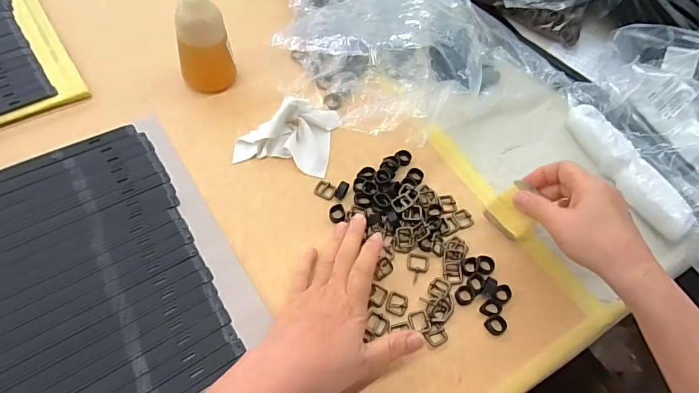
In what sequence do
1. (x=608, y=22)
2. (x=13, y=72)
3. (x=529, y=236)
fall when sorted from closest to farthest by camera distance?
(x=529, y=236)
(x=13, y=72)
(x=608, y=22)

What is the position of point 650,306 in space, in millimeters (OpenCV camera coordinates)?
(239, 88, 343)

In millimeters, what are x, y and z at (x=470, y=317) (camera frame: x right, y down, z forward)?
(119, 119, 421)

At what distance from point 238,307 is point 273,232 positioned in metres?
0.086

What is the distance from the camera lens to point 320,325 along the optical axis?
35.2cm

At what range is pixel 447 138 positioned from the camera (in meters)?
0.537

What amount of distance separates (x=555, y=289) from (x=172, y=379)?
14.87 inches

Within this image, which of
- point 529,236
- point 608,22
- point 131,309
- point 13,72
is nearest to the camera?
point 131,309

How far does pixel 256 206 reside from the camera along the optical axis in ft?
1.539

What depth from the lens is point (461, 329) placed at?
41.5 cm

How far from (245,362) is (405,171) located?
282 millimetres

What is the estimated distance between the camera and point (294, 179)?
0.490m

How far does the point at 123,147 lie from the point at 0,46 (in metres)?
0.234

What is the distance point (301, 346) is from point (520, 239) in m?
0.271

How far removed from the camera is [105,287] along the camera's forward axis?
0.396 metres

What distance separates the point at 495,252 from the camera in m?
0.470

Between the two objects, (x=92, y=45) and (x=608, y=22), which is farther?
(x=608, y=22)

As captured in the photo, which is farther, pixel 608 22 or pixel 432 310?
pixel 608 22

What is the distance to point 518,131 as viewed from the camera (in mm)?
551

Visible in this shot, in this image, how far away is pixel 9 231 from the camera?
16.17 inches

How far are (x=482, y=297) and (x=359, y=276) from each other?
13.5 centimetres

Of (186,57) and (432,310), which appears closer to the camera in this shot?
(432,310)

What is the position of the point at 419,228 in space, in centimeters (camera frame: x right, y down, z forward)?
(7.6, 3.4, 46.5)
